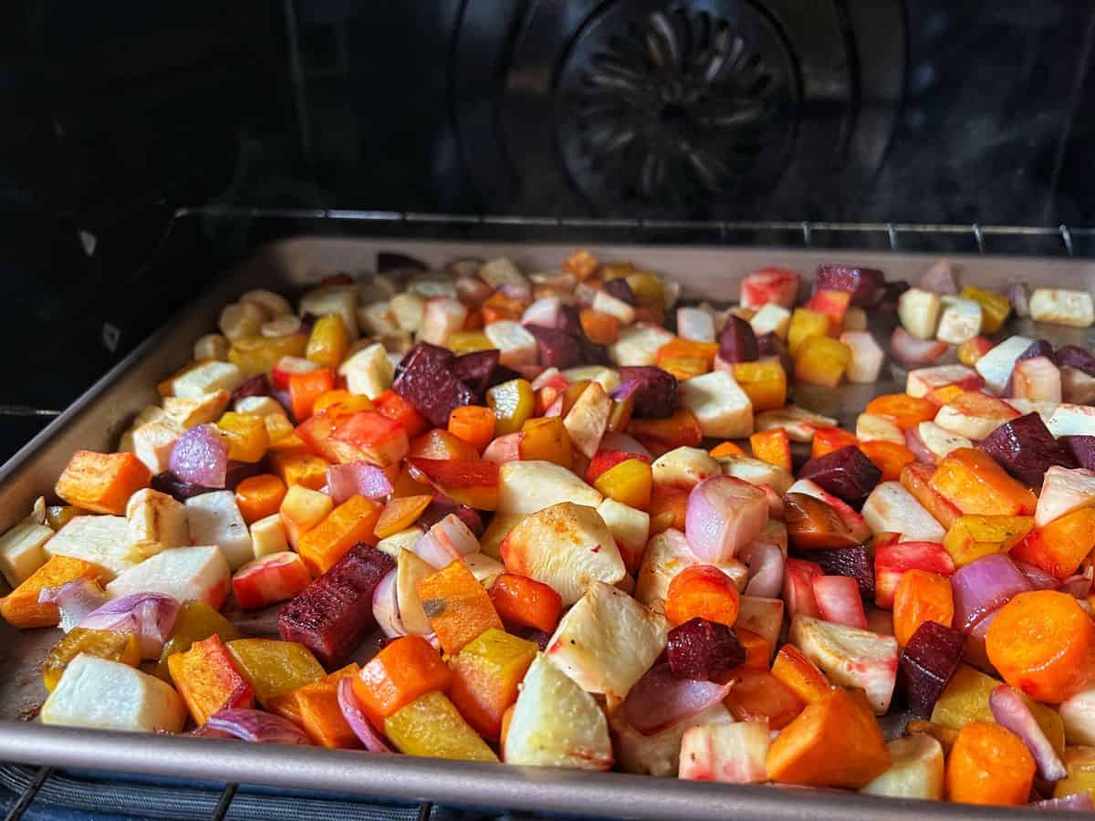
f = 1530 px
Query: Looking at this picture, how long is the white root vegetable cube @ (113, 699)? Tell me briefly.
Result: About 28 mm.
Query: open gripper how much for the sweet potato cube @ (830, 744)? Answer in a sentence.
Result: I'd put it at 22 mm.
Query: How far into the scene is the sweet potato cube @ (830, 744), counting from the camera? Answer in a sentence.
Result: That's 288 mm.
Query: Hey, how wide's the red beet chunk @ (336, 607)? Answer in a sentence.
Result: It measures about 17 mm.
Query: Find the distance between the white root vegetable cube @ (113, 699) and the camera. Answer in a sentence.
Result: The depth is 310 mm.
